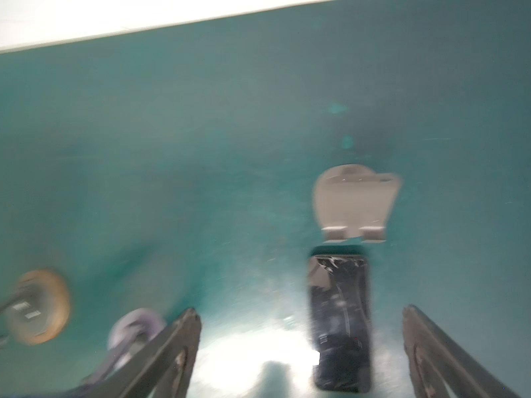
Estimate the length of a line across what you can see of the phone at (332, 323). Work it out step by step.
Real size: about 7.0 cm
Edge pixels: (310, 325), (369, 322)
Size in pixels = sqrt((369 - 310)^2 + (325 - 322)^2) = 59 px
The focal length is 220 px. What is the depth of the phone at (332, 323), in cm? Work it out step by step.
Depth = focal length * real size / size in pixels = 220 * 7.0 / 59 = 26.1 cm
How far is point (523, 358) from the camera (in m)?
0.24
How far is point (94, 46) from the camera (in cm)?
34.1
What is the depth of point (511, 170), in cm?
25.3
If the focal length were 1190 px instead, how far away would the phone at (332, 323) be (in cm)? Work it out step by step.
Depth = focal length * real size / size in pixels = 1190 * 7.0 / 59 = 141.2 cm
